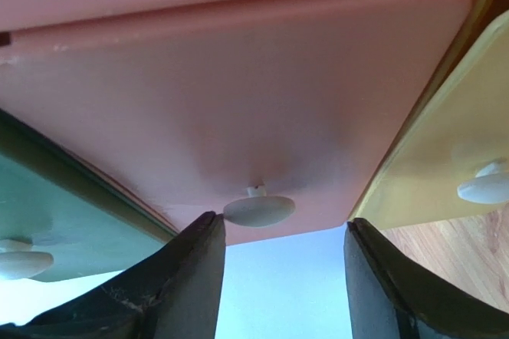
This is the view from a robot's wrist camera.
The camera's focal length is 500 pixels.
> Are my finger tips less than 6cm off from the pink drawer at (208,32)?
no
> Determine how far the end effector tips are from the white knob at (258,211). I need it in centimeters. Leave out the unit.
1.4
